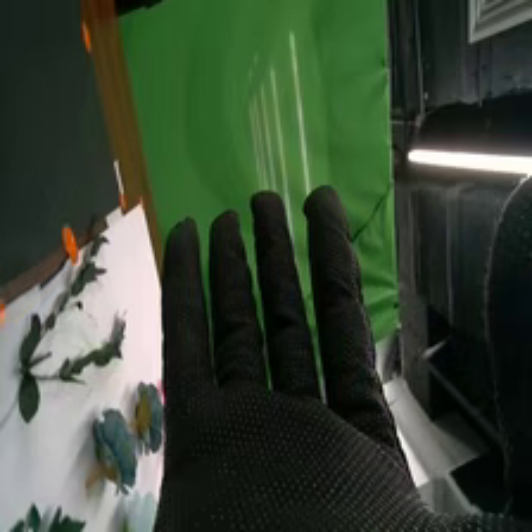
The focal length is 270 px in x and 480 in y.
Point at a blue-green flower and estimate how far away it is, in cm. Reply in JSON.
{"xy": [112, 442], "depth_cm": 21.0}
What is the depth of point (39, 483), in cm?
16.3
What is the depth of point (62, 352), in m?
0.199
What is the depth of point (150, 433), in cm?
27.3
